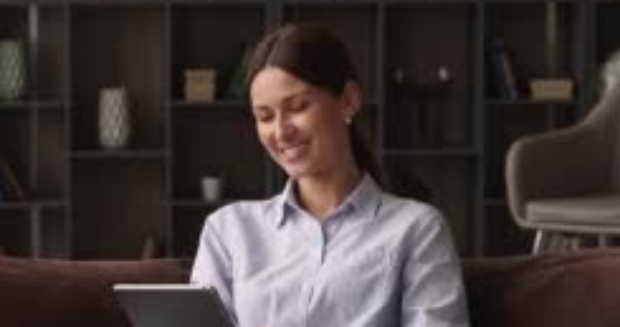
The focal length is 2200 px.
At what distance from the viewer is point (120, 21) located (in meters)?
8.56

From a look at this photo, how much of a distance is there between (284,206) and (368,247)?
0.16 m

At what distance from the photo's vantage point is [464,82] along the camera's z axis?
872 centimetres

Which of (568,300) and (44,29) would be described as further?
(44,29)

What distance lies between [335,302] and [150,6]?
17.8ft

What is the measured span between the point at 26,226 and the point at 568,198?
213 centimetres

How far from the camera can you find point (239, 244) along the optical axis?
3.31m

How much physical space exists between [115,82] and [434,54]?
1257 millimetres

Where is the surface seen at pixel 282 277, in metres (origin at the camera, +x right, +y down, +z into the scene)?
(-0.04, 0.17, 3.26)

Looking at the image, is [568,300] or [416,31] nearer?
[568,300]

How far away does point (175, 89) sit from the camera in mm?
8462

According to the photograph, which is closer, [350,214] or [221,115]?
[350,214]

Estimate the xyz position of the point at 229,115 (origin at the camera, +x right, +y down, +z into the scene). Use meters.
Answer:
(-0.32, -0.19, 8.62)

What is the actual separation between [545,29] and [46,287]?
5.63 metres

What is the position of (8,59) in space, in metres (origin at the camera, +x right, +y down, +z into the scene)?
(-1.14, -0.39, 8.27)

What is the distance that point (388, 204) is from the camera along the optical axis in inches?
130

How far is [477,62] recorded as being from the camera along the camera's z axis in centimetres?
841

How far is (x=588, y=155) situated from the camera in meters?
7.93

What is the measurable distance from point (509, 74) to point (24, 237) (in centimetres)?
198

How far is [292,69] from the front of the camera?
3.25 meters

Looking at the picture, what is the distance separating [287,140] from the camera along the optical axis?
329 centimetres
